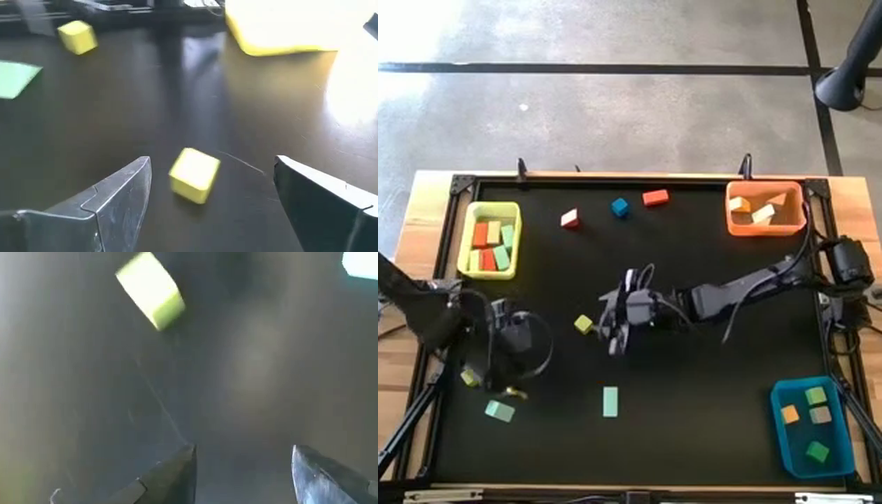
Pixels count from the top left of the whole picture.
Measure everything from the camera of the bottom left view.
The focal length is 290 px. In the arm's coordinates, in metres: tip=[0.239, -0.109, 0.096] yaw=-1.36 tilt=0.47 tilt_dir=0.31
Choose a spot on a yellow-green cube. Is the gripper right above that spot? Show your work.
Yellow-green cube: at (151, 289)
Going straight down, the gripper lands at: (243, 451)
Gap right in the image ~ -0.062 m
Gap up in the image ~ 0.112 m
Image right, in the arm's axes = (cos(yaw), sin(yaw)) = (cos(-1.36), sin(-1.36)) = (0.209, -0.978)
Image up, in the arm's axes = (-sin(yaw), cos(yaw)) = (0.978, 0.209)
Move = gap right * image right + gap up * image up = -0.062 * (0.209, -0.978) + 0.112 * (0.978, 0.209) = (0.097, 0.084) m
New position = tip + move = (0.239, -0.109) + (0.097, 0.084) = (0.336, -0.025) m
Length of the move = sqrt(0.097**2 + 0.084**2) = 0.128 m
Lined up (within 0.02 m)? 0.128 >= 0.02, so no
